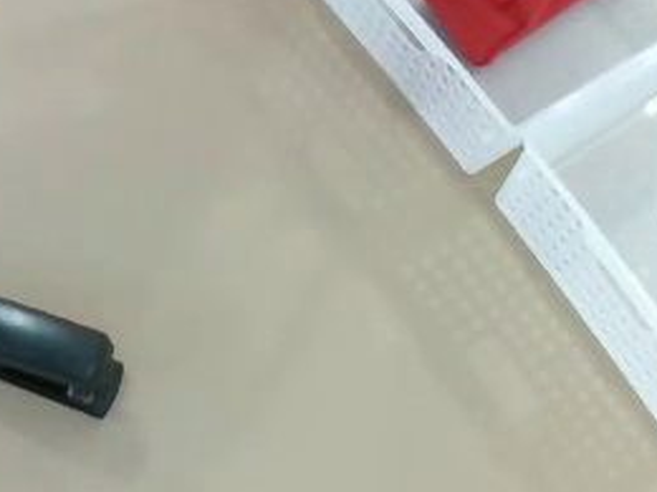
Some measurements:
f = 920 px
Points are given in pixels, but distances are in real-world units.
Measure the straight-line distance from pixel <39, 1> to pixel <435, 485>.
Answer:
about 0.389 metres
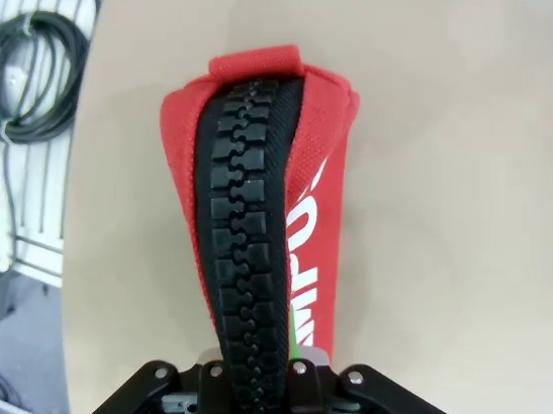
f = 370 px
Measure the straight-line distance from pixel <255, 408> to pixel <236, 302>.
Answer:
about 0.032 metres
